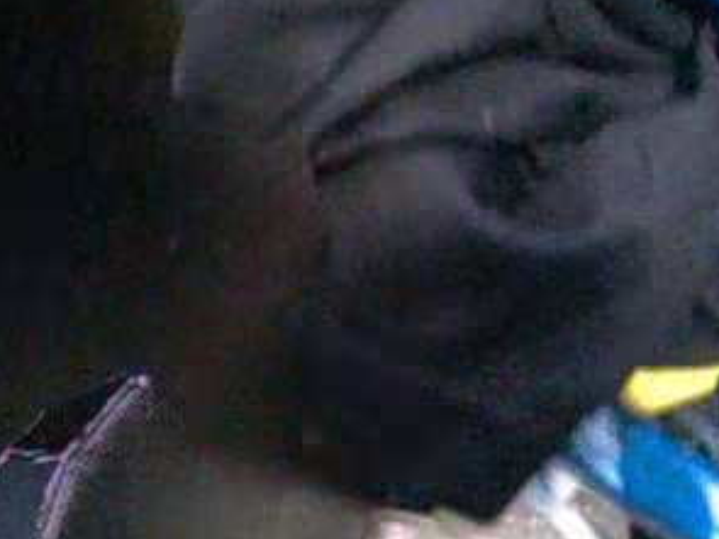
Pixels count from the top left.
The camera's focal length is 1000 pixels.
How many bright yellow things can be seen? There is one bright yellow thing.
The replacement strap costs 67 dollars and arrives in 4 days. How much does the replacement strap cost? 67 dollars
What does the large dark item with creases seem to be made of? It seems to be made of fabric.
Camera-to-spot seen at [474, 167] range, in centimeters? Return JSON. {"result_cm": 17.2}
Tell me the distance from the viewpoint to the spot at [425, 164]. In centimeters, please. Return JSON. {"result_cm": 17.1}
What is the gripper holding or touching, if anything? Can't tell, too dark and blurry
